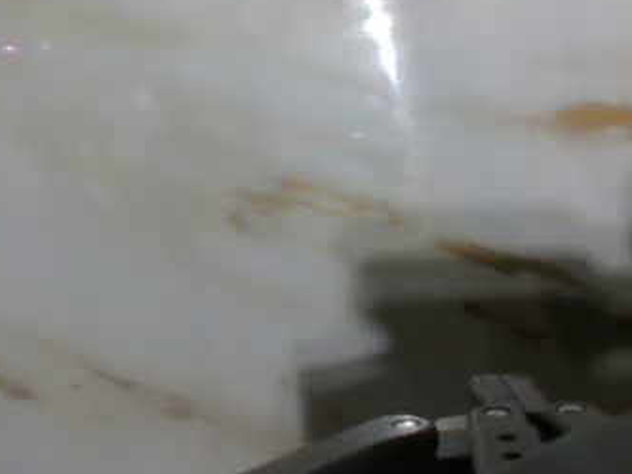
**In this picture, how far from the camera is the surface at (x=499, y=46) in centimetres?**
Approximately 35.3 centimeters

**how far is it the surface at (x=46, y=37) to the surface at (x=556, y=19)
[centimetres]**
Approximately 21.4 centimeters

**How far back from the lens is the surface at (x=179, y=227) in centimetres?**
Approximately 37.1 centimeters

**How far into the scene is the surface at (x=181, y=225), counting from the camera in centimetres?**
Approximately 37.1 centimeters

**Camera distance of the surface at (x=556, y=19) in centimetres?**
Approximately 35.0 centimeters

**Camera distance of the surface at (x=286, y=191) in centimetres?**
Approximately 36.6 centimeters

